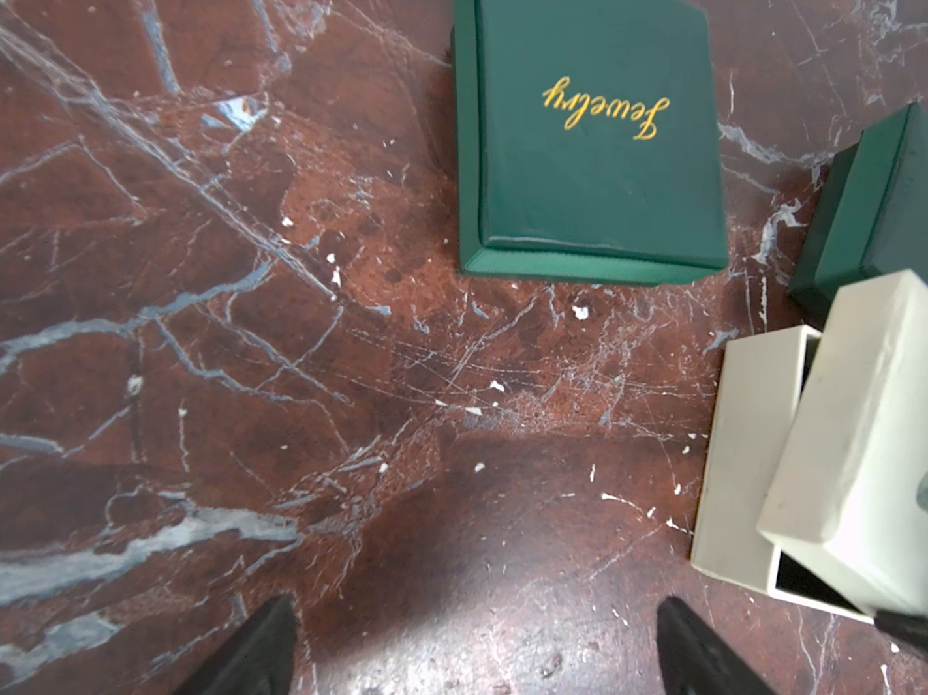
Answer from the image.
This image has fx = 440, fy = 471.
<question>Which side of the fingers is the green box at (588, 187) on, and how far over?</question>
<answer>Right 3.1 centimetres</answer>
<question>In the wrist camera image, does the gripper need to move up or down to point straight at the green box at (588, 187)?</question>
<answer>Up</answer>
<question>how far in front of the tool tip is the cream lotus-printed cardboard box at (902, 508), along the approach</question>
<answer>3.2 centimetres</answer>
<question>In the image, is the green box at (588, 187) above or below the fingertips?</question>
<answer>Above</answer>
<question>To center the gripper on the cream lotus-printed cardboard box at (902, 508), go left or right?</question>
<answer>Right</answer>
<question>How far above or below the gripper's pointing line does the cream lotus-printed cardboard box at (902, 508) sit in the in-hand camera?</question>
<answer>Up 0.1 centimetres</answer>
